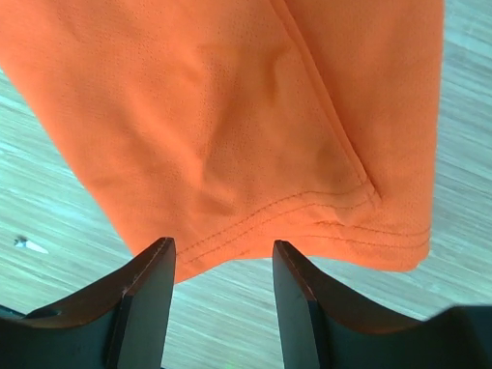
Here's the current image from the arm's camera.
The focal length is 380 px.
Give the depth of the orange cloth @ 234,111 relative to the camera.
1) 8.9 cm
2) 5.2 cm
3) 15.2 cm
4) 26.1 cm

3

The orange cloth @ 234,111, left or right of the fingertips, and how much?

right by 0.5 cm

